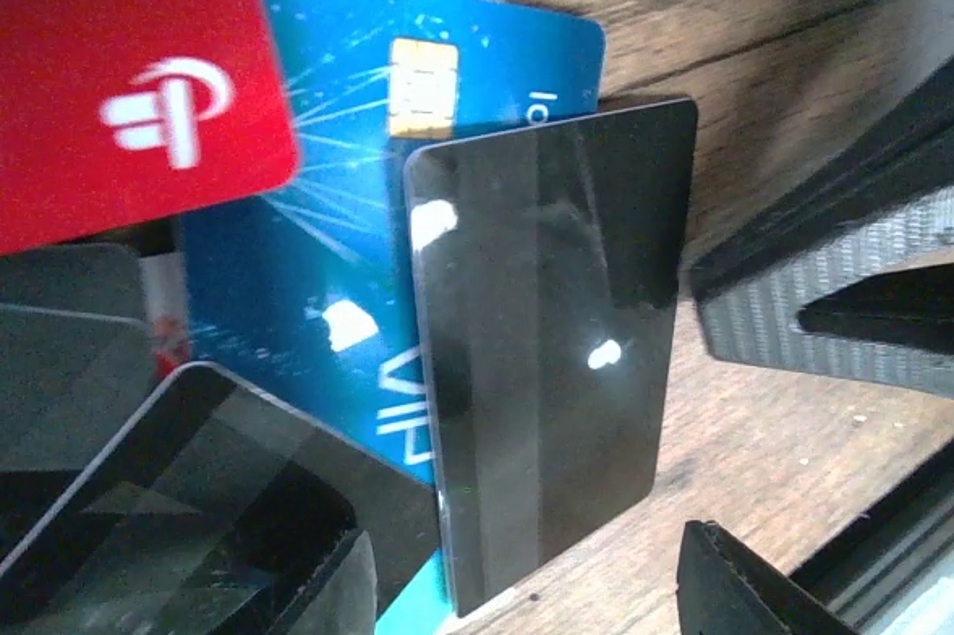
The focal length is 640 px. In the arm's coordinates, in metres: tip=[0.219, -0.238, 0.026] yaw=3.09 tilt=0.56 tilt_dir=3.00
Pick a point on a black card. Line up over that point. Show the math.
Black card: at (546, 227)
Going straight down, the gripper lands at: (478, 504)
Error right in the image ≈ 0.014 m
Error up in the image ≈ 0.046 m
Image right, in the arm's axes = (cos(yaw), sin(yaw)) = (cos(3.09), sin(3.09)) = (-0.999, 0.052)
Image up, in the arm's axes = (-sin(yaw), cos(yaw)) = (-0.052, -0.999)
Move = error right × image right + error up × image up = 0.014 × (-0.999, 0.052) + 0.046 × (-0.052, -0.999) = (-0.016, -0.045) m
New position = tip + move = (0.219, -0.238) + (-0.016, -0.045) = (0.203, -0.283) m
Length of the move = √((-0.016)² + (-0.045)²) = 0.048 m
Lined up before moving (within 0.02 m)? 0.048 ≥ 0.02, so no
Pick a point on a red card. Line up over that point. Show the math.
Red card: at (144, 106)
Going straight down, the gripper lands at: (478, 504)
Error right in the image ≈ -0.034 m
Error up in the image ≈ 0.067 m
Image right, in the arm's axes = (cos(yaw), sin(yaw)) = (cos(3.09), sin(3.09)) = (-0.999, 0.052)
Image up, in the arm's axes = (-sin(yaw), cos(yaw)) = (-0.052, -0.999)
Move = error right × image right + error up × image up = -0.034 × (-0.999, 0.052) + 0.067 × (-0.052, -0.999) = (0.030, -0.069) m
New position = tip + move = (0.219, -0.238) + (0.030, -0.069) = (0.249, -0.307) m
Length of the move = √(0.030² + (-0.069)²) = 0.075 m
Lined up before moving (within 0.02 m)? 0.075 ≥ 0.02, so no
